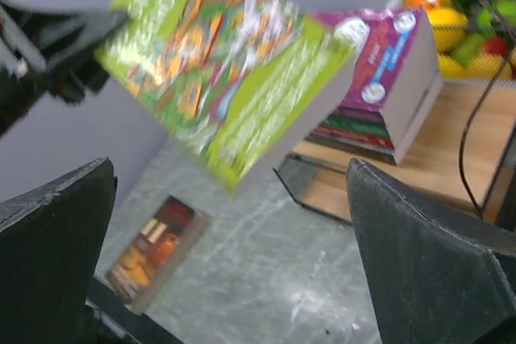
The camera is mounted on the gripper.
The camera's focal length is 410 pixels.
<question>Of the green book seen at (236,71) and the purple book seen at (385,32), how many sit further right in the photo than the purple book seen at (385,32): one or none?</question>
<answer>none</answer>
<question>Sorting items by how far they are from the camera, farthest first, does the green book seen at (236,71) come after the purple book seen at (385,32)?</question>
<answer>yes</answer>
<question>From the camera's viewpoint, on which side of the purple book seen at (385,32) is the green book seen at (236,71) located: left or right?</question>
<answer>left</answer>
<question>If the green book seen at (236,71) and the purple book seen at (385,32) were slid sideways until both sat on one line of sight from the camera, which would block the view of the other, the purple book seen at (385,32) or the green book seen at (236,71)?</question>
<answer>the green book</answer>
